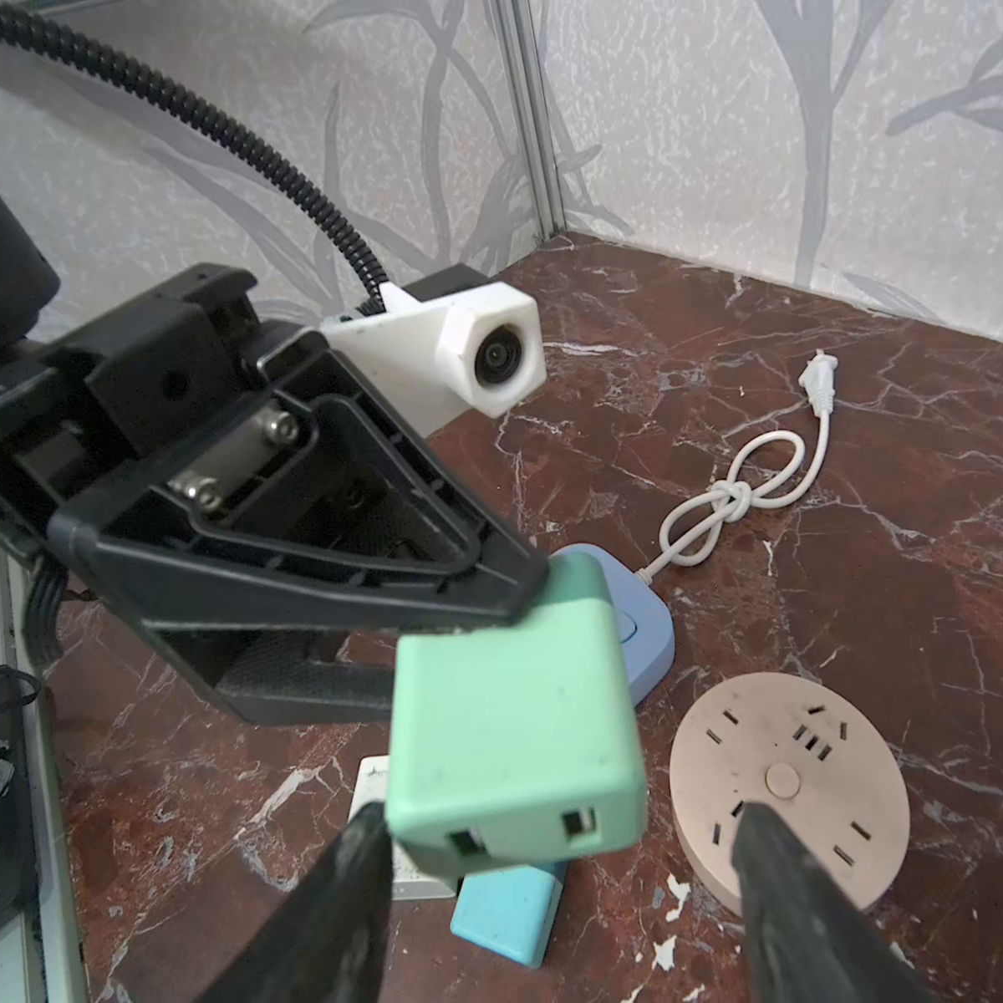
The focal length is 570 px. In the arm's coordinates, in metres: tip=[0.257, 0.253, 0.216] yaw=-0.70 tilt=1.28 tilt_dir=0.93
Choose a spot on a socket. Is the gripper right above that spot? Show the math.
Socket: at (775, 743)
Going straight down, the gripper lands at: (550, 828)
Offset right in the image ≈ 0.072 m
Offset up in the image ≈ 0.085 m
Image right, in the arm's axes = (cos(yaw), sin(yaw)) = (cos(-0.70), sin(-0.70)) = (0.765, -0.644)
Image up, in the arm's axes = (-sin(yaw), cos(yaw)) = (0.644, 0.765)
Move = offset right × image right + offset up × image up = 0.072 × (0.765, -0.644) + 0.085 × (0.644, 0.765) = (0.110, 0.019) m
Target = tip + move = (0.257, 0.253) + (0.110, 0.019) = (0.367, 0.272) m
Length of the move = √(0.110² + 0.019²) = 0.112 m
Lined up (within 0.02 m)? 0.112 ≥ 0.02, so no
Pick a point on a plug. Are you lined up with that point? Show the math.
Plug: at (820, 370)
Going straight down, the gripper lands at: (550, 828)
Offset right in the image ≈ 0.181 m
Offset up in the image ≈ 0.351 m
Image right, in the arm's axes = (cos(yaw), sin(yaw)) = (cos(-0.70), sin(-0.70)) = (0.765, -0.644)
Image up, in the arm's axes = (-sin(yaw), cos(yaw)) = (0.644, 0.765)
Move = offset right × image right + offset up × image up = 0.181 × (0.765, -0.644) + 0.351 × (0.644, 0.765) = (0.365, 0.152) m
Target = tip + move = (0.257, 0.253) + (0.365, 0.152) = (0.622, 0.405) m
Length of the move = √(0.365² + 0.152²) = 0.395 m
Lined up (within 0.02 m)? 0.395 ≥ 0.02, so no
